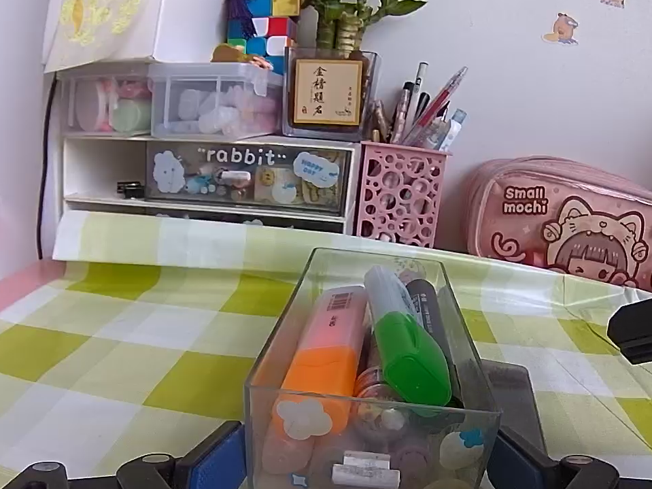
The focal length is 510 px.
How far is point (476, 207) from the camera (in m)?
0.41
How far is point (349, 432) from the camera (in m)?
0.13
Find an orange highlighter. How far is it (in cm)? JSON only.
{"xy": [288, 442], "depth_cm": 13.1}
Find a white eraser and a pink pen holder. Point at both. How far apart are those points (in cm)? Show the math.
White eraser: pixel (348, 476), depth: about 13.3 cm
Pink pen holder: pixel (401, 178), depth: about 41.9 cm
Offset across the image: about 16.3 cm
Depth offset = 41.9 - 13.3 = 28.6 cm
Straight-line distance = sqrt(offset across the image^2 + depth offset^2) = sqrt(16.3^2 + 28.6^2) = 32.9 cm
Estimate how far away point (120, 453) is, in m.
0.16
